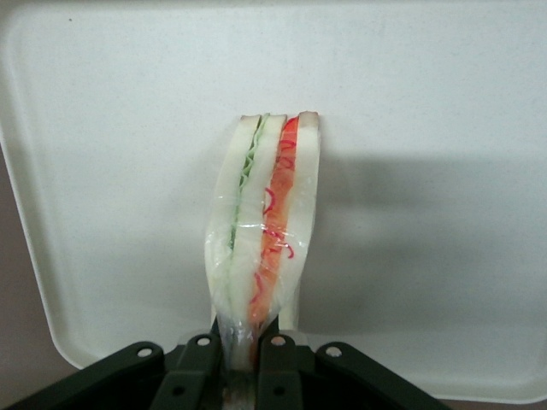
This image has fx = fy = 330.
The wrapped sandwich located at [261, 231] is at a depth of 139 mm.
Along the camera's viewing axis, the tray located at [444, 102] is 188 mm out.
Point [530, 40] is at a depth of 175 mm.
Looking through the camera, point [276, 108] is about 198 mm away.
